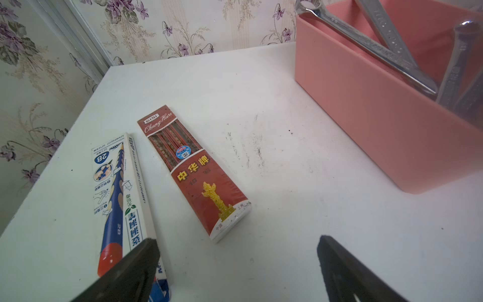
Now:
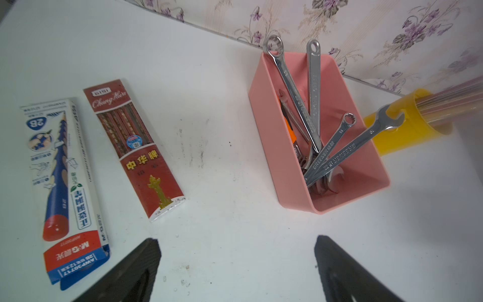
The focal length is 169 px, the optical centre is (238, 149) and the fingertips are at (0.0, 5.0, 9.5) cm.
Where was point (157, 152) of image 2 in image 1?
[207, 157]
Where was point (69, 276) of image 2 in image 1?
out of view
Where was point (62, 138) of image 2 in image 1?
[120, 165]
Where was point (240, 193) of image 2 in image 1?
[327, 186]
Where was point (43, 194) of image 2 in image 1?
[101, 222]
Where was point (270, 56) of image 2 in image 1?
[308, 13]
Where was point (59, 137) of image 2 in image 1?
[117, 164]
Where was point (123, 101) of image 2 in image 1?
[170, 120]
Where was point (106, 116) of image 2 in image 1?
[156, 137]
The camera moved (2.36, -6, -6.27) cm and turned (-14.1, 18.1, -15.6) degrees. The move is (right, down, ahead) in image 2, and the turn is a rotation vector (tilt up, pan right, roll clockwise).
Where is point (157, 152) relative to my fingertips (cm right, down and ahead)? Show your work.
In image 1: (207, 157)
Lens distortion: small
Corrected for the turn = (207, 157) rotated by (14.1, -18.1, 15.6) degrees = (150, 95)
Parallax in y = 95 - 152 = -57 px
Pixels from centre = 95 - 149 = -54 px
Depth = (focal length * move down - pixels from centre * move ahead) / parallax = (169 * (-6) - (-54) * (-6.27)) / (-57) = (-1014 - 338.58) / (-57) = -1352.58 / (-57) = 23.7 cm
Right of the camera = (x - centre x) * depth / focal length = (157 - 238) * 23.7 / 169 = -11.4 cm
Down from the camera = (y - centre y) * depth / focal length = (152 - 149) * 23.7 / 169 = 0.4 cm
From the fingertips = (right, down, depth) - fingertips = (-11.4, 0.4, 23.7) - (0.0, 5.0, 9.5) = (-11.4, -4.6, 14.2) cm
Between the fingers? no
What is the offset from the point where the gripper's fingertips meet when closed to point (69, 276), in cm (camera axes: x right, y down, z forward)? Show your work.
In image 1: out of view, so can't triangulate
Estimated depth ≈ 17.5 cm
Right of the camera ≈ -17.6 cm
Down from the camera ≈ 12.4 cm
From the fingertips = (right, down, depth) - fingertips = (-17.6, 12.4, 17.5) - (0.0, 5.0, 9.5) = (-17.6, 7.4, 8.0) cm
Between the fingers? no
